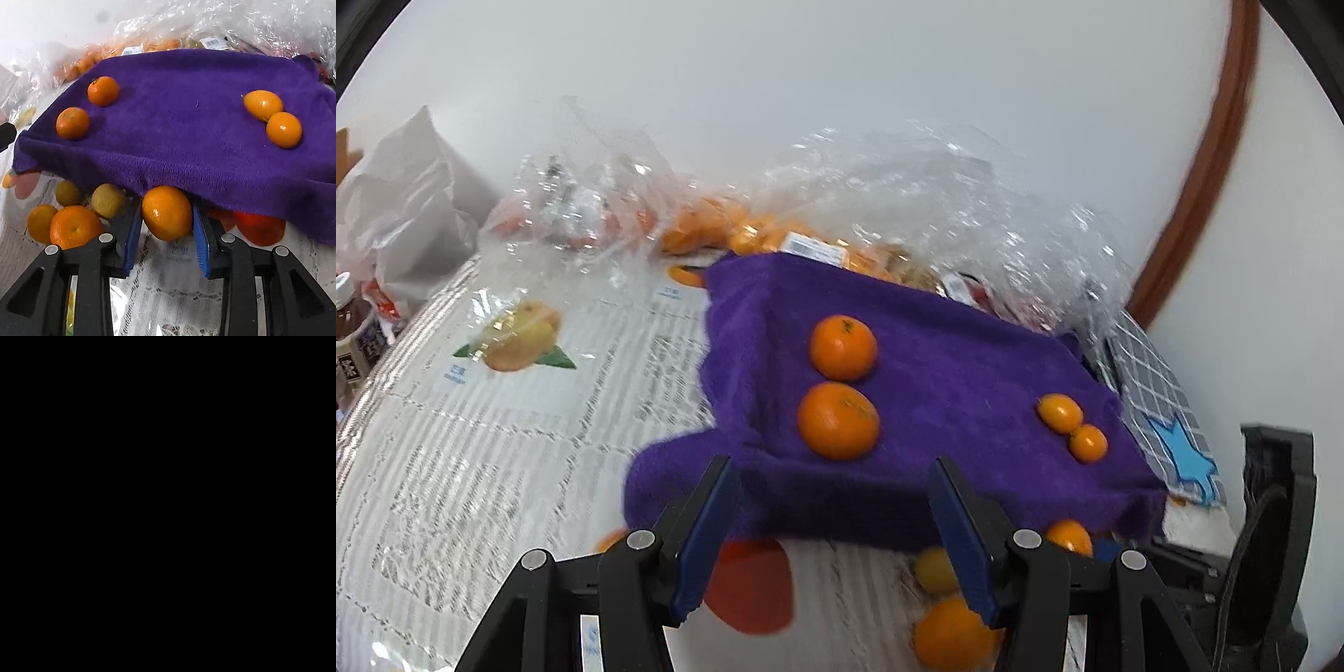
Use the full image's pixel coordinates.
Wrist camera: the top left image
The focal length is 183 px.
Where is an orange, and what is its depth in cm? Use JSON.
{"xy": [167, 212], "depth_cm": 10.0}
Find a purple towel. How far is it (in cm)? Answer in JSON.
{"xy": [187, 127], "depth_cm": 17.5}
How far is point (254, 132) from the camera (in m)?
0.156
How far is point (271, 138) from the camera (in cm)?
13.8
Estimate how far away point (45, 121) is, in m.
0.195
